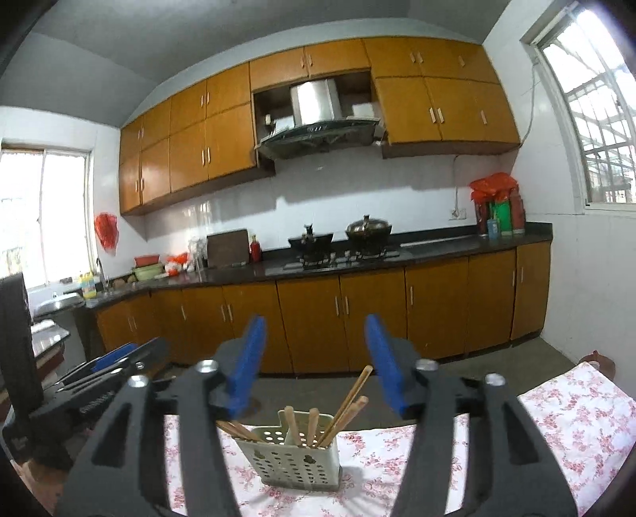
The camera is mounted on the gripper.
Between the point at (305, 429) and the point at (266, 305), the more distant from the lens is the point at (266, 305).
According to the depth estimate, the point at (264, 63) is 1.44 m from the camera.
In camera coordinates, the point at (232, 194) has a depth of 2.05 m.
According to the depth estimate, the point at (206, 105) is 1.56 m from the camera.
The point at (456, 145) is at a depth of 1.43 m.
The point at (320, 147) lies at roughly 1.74 m from the camera.
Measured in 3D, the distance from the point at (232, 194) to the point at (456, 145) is 1.89 m.
